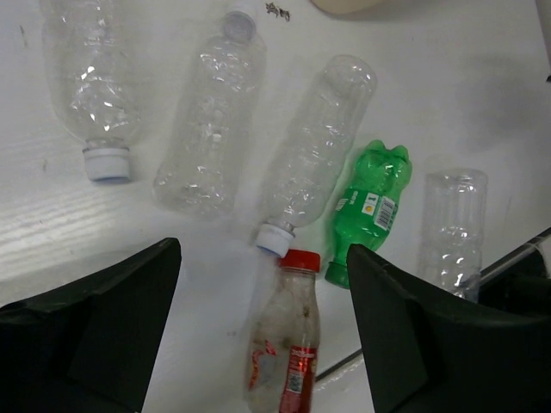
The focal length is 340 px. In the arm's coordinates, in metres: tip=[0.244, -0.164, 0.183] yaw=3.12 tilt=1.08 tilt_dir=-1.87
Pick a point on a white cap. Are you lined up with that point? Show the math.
White cap: pixel (106, 163)
Going straight down, the gripper lands at: (182, 249)
Offset right in the image: about -0.065 m
Offset up in the image: about 0.060 m
Image right, in the arm's axes = (cos(yaw), sin(yaw)) = (cos(3.12), sin(3.12)) = (-1.000, 0.022)
Image up, in the arm's axes = (-sin(yaw), cos(yaw)) = (-0.022, -1.000)
Move = offset right * image right + offset up * image up = -0.065 * (-1.000, 0.022) + 0.060 * (-0.022, -1.000) = (0.064, -0.061) m
Goal = tip + move = (0.244, -0.164) + (0.064, -0.061) = (0.308, -0.225) m
Distance to move = sqrt(0.064^2 + (-0.061)^2) = 0.088 m
Lined up (within 0.02 m)? 0.088 >= 0.02, so no
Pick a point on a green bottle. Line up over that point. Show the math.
Green bottle: pixel (366, 210)
Going straight down, the gripper lands at: (182, 249)
Offset right in the image: about 0.164 m
Offset up in the image: about 0.040 m
Image right, in the arm's axes = (cos(yaw), sin(yaw)) = (cos(3.12), sin(3.12)) = (-1.000, 0.022)
Image up, in the arm's axes = (-sin(yaw), cos(yaw)) = (-0.022, -1.000)
Move = offset right * image right + offset up * image up = 0.164 * (-1.000, 0.022) + 0.040 * (-0.022, -1.000) = (-0.165, -0.036) m
Goal = tip + move = (0.244, -0.164) + (-0.165, -0.036) = (0.079, -0.200) m
Distance to move = sqrt((-0.165)^2 + (-0.036)^2) = 0.169 m
Lined up to begin with (within 0.02 m)? 0.169 >= 0.02, so no
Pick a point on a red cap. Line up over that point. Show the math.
Red cap: pixel (305, 260)
Going straight down, the gripper lands at: (182, 249)
Offset right in the image: about 0.106 m
Offset up in the image: about -0.009 m
Image right, in the arm's axes = (cos(yaw), sin(yaw)) = (cos(3.12), sin(3.12)) = (-1.000, 0.022)
Image up, in the arm's axes = (-sin(yaw), cos(yaw)) = (-0.022, -1.000)
Move = offset right * image right + offset up * image up = 0.106 * (-1.000, 0.022) + (-0.009) * (-0.022, -1.000) = (-0.106, 0.011) m
Goal = tip + move = (0.244, -0.164) + (-0.106, 0.011) = (0.138, -0.153) m
Distance to move = sqrt((-0.106)^2 + 0.011^2) = 0.107 m
Lined up to begin with (within 0.02 m)? 0.107 >= 0.02, so no
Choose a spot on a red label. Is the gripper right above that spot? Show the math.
Red label: pixel (303, 361)
Going straight down, the gripper lands at: (182, 249)
Offset right in the image: about 0.096 m
Offset up in the image: about -0.095 m
Image right, in the arm's axes = (cos(yaw), sin(yaw)) = (cos(3.12), sin(3.12)) = (-1.000, 0.022)
Image up, in the arm's axes = (-sin(yaw), cos(yaw)) = (-0.022, -1.000)
Move = offset right * image right + offset up * image up = 0.096 * (-1.000, 0.022) + (-0.095) * (-0.022, -1.000) = (-0.094, 0.097) m
Goal = tip + move = (0.244, -0.164) + (-0.094, 0.097) = (0.150, -0.067) m
Distance to move = sqrt((-0.094)^2 + 0.097^2) = 0.135 m
Lined up (within 0.02 m)? 0.135 >= 0.02, so no
